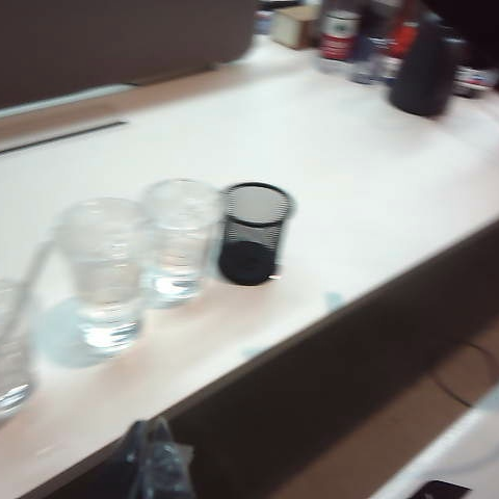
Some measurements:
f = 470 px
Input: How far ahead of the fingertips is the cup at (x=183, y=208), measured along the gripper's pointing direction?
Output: That'd be 15.7 inches.
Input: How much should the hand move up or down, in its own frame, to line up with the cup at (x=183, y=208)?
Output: Move the gripper 5.0 inches down.
